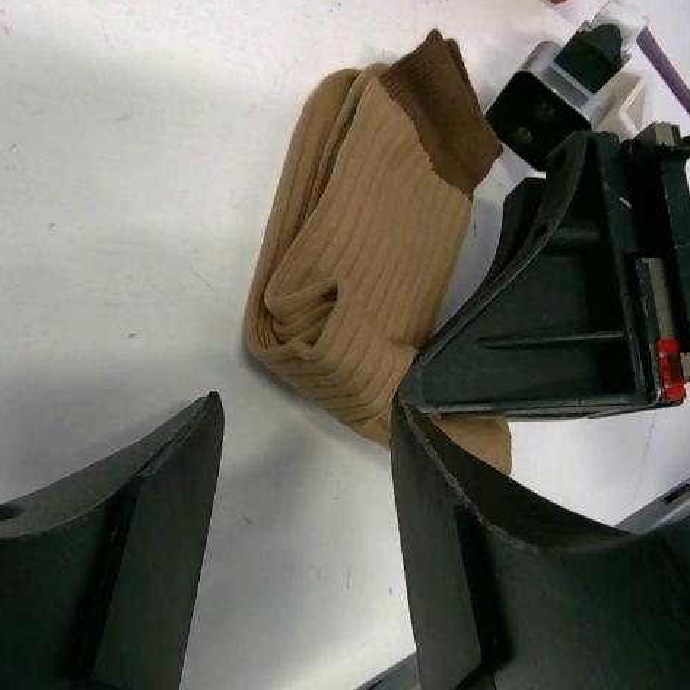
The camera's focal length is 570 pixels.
* **physical length of the ribbed fabric located at column 393, row 143:** 0.129 meters.
